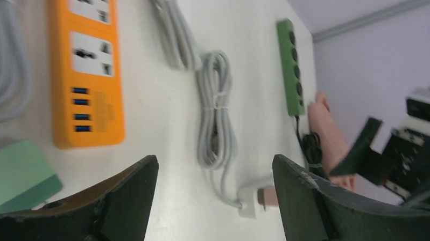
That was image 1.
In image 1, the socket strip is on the left.
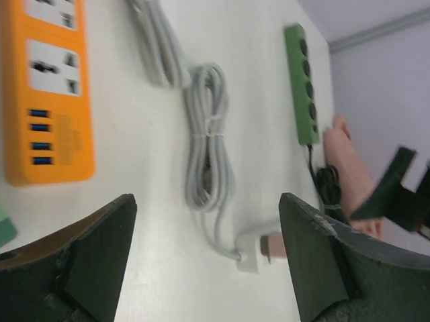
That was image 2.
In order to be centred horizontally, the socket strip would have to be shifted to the right.
